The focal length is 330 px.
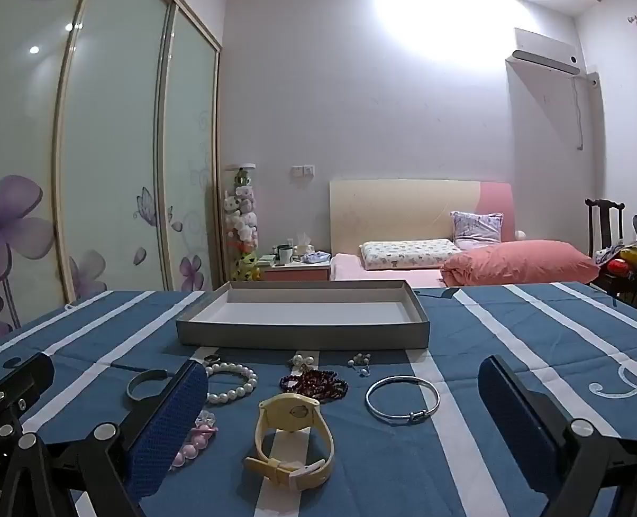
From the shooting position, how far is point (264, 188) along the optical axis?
244.6 cm

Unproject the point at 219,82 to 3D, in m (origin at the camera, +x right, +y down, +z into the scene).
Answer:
(-0.829, -1.439, 2.317)

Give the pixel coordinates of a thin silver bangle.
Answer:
(402, 398)

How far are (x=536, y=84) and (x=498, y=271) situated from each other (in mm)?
2199

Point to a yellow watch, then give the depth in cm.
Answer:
(293, 435), 23.3 cm

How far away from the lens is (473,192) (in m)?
2.28

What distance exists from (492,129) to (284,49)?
180.9 centimetres

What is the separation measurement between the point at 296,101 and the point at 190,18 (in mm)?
1060

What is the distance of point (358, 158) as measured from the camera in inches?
93.10

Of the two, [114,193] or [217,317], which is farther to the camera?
[114,193]

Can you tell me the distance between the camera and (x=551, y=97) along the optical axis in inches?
83.85

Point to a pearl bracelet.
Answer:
(233, 382)

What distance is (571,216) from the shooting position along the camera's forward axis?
228.6 cm

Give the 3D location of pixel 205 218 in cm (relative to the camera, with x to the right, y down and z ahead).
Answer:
(-81.5, -29.2, 225.1)

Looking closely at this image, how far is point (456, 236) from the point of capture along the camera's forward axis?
7.423ft

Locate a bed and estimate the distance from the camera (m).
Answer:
[476,251], 1.403 m

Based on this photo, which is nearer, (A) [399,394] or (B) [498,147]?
(A) [399,394]

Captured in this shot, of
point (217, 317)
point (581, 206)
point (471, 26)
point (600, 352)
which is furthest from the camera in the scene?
point (581, 206)

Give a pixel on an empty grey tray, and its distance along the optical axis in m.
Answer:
(301, 335), 0.379 m

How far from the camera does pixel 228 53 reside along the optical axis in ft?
7.45

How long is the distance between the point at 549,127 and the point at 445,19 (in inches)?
51.98

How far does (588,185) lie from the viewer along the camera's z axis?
2231mm

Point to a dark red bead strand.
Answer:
(315,383)
